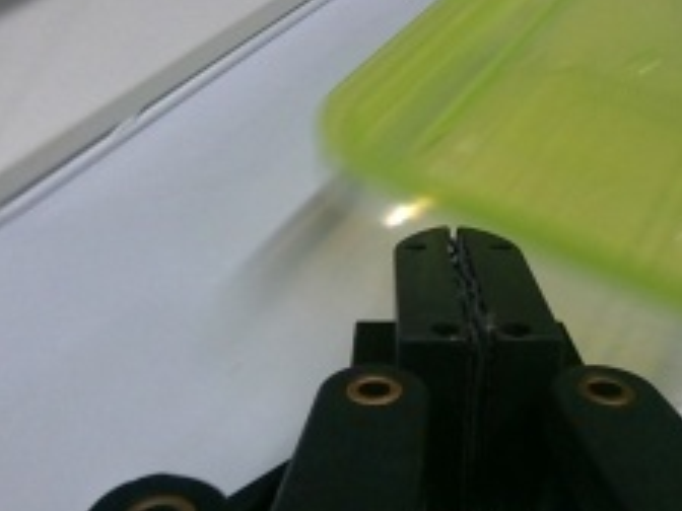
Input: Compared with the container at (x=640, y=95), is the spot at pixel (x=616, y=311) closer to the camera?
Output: yes
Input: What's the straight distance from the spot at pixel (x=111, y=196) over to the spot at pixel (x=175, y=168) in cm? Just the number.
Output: 2.1
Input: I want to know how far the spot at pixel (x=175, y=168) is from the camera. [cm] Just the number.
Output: 21.2
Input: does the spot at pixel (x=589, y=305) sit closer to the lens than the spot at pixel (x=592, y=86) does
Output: yes
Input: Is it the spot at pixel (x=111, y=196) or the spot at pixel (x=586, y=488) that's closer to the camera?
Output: spot at pixel (x=586, y=488)
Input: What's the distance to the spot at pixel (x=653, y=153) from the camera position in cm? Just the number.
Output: 20.8
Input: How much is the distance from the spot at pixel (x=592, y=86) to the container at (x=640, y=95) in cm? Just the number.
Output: 1.7
